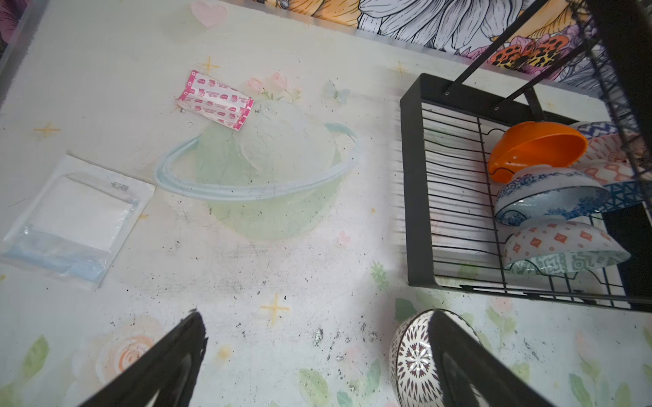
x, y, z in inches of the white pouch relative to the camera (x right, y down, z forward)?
(-10.2, 1.5, 9.3)
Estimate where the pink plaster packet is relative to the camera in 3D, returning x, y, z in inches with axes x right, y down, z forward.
(-6.0, -5.0, 12.5)
